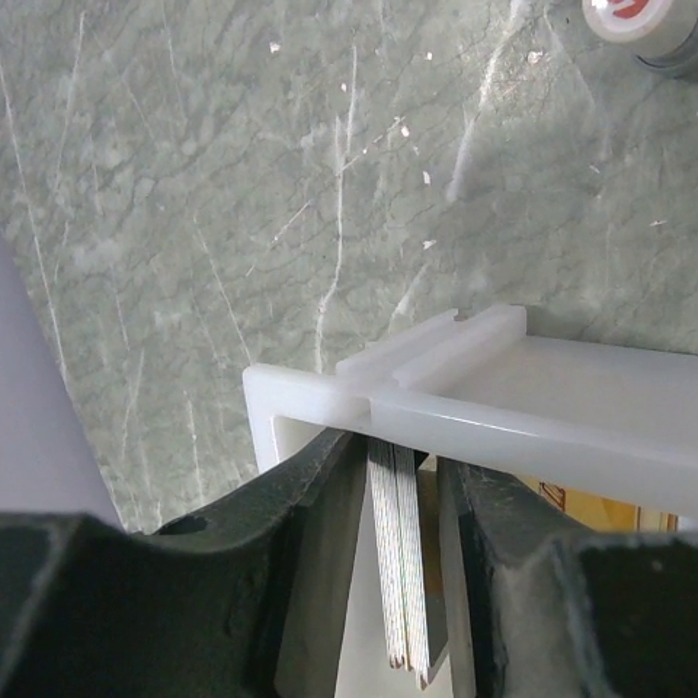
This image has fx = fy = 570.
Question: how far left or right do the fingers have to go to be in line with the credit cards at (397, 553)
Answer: left: 8mm

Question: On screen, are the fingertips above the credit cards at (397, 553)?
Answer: yes

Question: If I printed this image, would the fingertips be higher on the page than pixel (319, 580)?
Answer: yes

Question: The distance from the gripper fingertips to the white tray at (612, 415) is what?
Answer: 48mm

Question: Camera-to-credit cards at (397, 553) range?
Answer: 157mm

